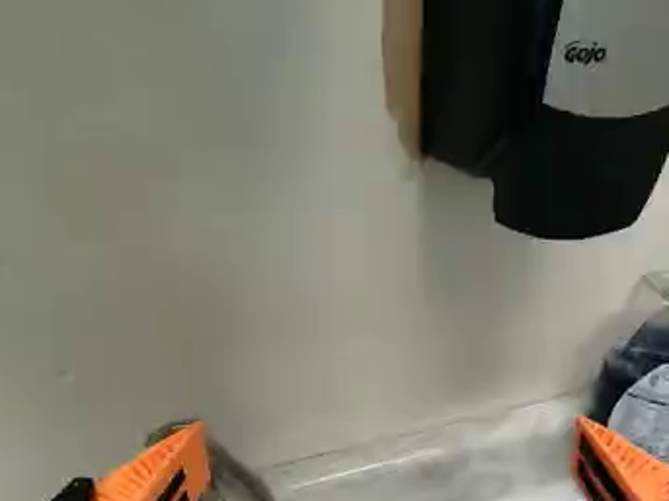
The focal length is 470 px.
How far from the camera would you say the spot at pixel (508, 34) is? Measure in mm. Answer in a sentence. Along the camera's viewing axis, the spot at pixel (508, 34) is 210 millimeters out.
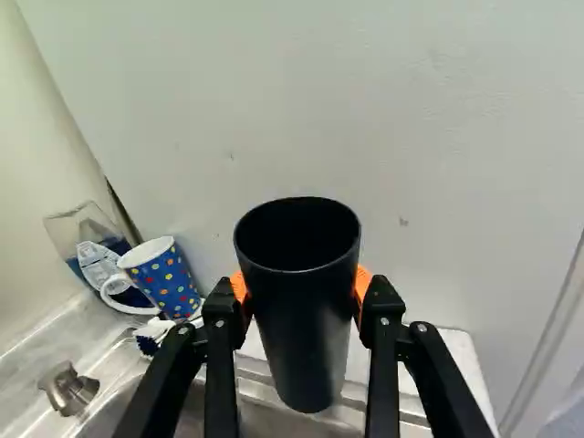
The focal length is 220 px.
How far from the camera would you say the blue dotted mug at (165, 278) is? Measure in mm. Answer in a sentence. Along the camera's viewing axis, the blue dotted mug at (165, 278) is 361 millimeters out.
